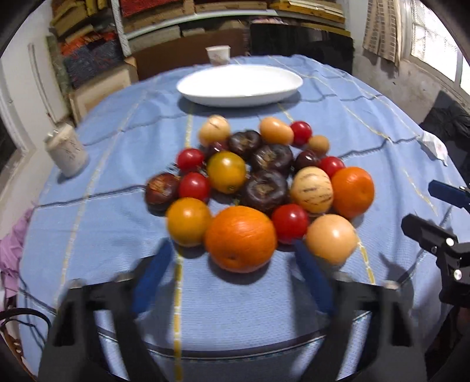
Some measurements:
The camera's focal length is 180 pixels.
**Question:** Which object has the greater depth, the striped pale fruit or the empty white plate?
**Answer:** The empty white plate.

**Question:** Determine the physical width of the large orange.
**Answer:** ~4.5 cm.

